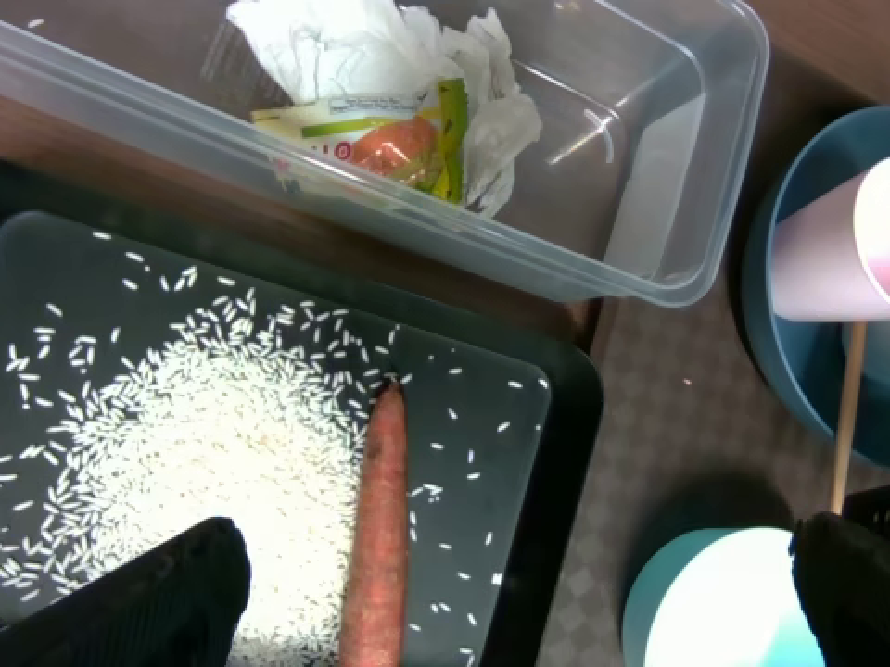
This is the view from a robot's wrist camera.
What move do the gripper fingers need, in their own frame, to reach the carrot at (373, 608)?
Left 0.059 metres, down 0.141 metres and forward 0.104 metres.
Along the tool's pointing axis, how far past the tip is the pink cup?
0.202 metres.
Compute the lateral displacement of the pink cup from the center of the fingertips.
Right 0.171 metres.
